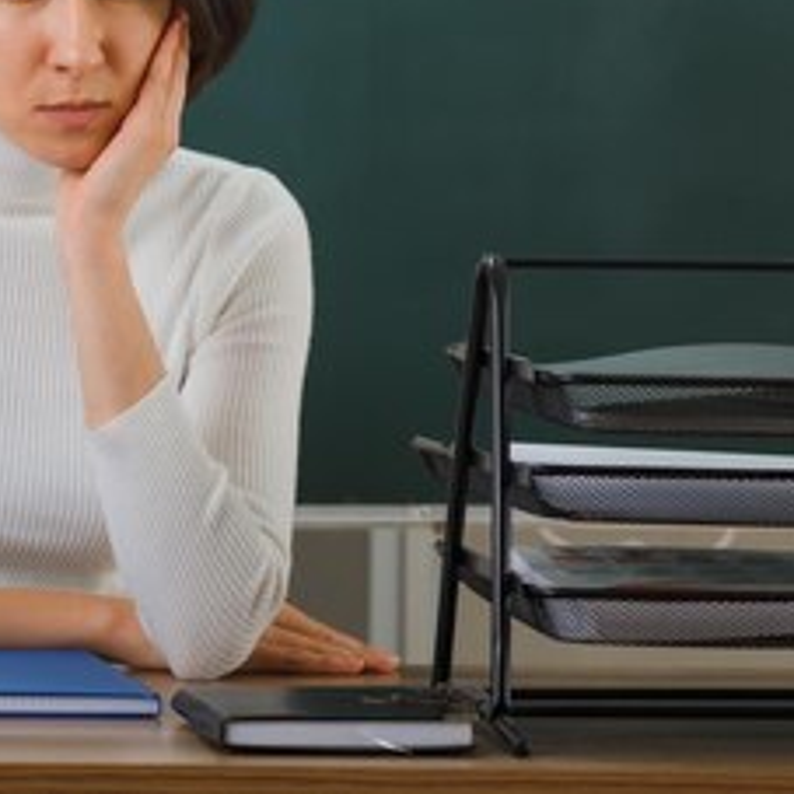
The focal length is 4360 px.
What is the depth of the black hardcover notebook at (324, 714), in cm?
207.1
